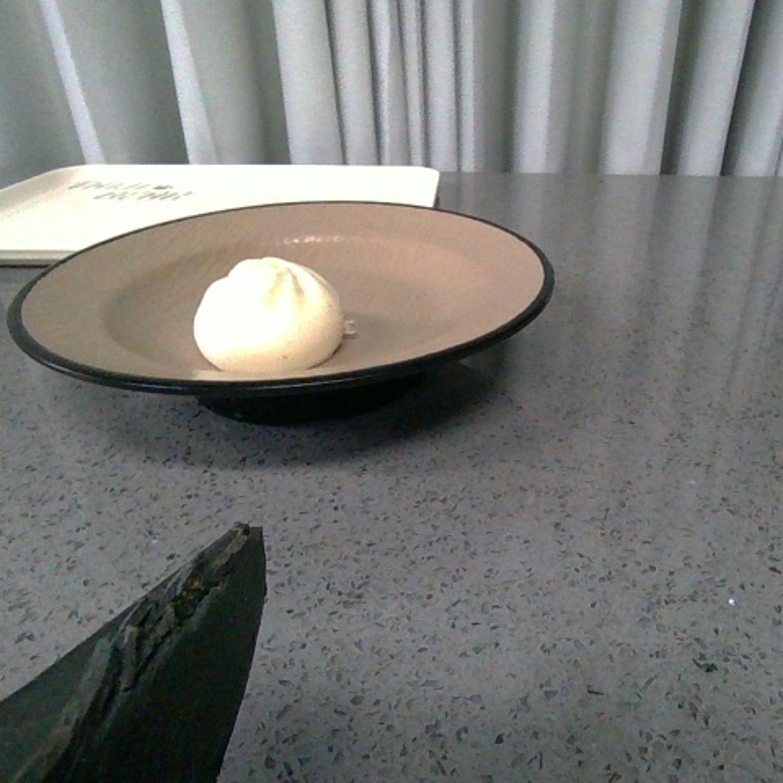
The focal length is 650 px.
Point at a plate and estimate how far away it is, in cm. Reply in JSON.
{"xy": [434, 284], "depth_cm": 32.3}
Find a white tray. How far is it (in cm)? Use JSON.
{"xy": [64, 211], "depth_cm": 57.8}
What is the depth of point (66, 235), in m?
0.504
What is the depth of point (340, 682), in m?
0.162
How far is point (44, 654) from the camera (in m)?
0.169
